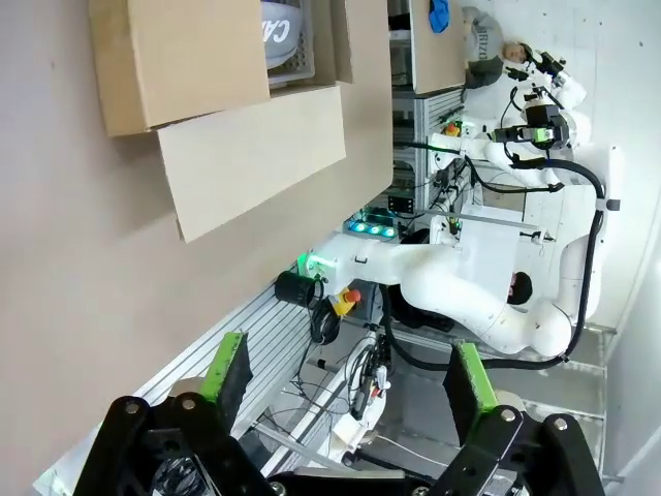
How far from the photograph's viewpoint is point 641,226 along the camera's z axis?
8.093ft

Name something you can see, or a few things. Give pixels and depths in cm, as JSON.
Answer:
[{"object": "box", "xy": [200, 83], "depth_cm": 34.0}]

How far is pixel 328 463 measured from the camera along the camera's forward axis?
2.853 feet

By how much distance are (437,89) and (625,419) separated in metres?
2.94

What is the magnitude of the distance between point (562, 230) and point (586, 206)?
1.151 feet

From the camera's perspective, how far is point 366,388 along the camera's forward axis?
1314 millimetres

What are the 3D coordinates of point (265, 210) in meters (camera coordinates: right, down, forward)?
(-0.111, -0.075, 0.637)

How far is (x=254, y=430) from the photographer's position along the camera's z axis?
3.135ft

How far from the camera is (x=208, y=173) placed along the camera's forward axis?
1.238 feet

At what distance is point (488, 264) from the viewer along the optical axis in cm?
201.6

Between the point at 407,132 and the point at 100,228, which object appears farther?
the point at 407,132

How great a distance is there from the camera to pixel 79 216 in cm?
35.3

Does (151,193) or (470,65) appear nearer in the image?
(151,193)

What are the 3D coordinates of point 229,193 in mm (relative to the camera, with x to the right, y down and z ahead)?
(-114, -68, 410)

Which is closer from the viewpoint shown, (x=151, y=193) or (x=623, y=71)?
(x=151, y=193)

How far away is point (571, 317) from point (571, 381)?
2.96m

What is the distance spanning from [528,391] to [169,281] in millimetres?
3347

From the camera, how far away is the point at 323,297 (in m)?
1.08
